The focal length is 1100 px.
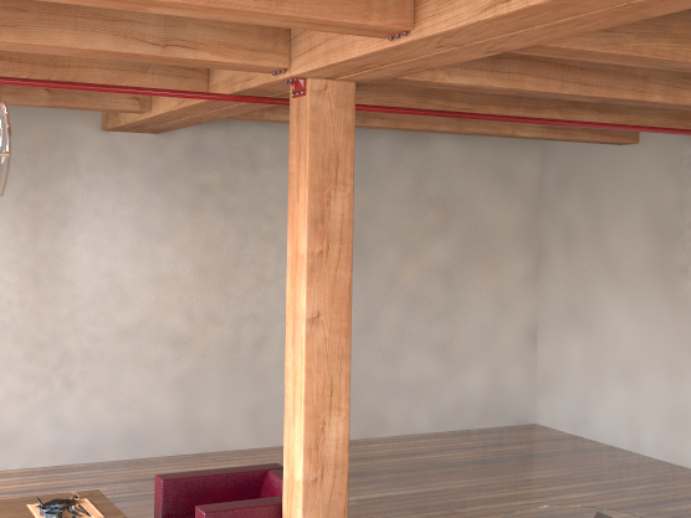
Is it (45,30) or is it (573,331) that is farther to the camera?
(573,331)

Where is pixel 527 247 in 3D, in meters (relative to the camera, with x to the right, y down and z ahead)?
(2.08, -0.13, 12.45)

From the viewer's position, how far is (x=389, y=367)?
11.8m

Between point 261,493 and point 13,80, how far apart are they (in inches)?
122

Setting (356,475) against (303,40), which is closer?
(303,40)

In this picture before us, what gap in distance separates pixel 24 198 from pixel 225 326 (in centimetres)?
225

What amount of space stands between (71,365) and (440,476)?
353cm

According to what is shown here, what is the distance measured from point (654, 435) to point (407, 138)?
400cm

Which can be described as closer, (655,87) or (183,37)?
(183,37)

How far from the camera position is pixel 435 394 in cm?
1201

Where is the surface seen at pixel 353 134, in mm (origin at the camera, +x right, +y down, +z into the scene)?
(48, -716, 6343)

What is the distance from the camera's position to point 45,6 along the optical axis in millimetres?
5610

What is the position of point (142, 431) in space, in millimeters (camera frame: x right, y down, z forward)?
(-1913, 1634, 10685)

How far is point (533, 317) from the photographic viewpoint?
12.5 metres

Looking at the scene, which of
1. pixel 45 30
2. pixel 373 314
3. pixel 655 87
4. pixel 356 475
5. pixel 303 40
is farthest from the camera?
pixel 373 314

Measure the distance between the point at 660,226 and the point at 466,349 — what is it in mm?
2682

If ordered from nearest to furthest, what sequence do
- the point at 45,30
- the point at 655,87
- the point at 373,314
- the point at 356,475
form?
the point at 45,30, the point at 655,87, the point at 356,475, the point at 373,314

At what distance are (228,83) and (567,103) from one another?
3.00m

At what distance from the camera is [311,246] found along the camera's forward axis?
20.5 ft

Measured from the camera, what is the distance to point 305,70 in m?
5.98

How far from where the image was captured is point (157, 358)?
1072 cm

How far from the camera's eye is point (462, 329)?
12132 mm

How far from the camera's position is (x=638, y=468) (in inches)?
403
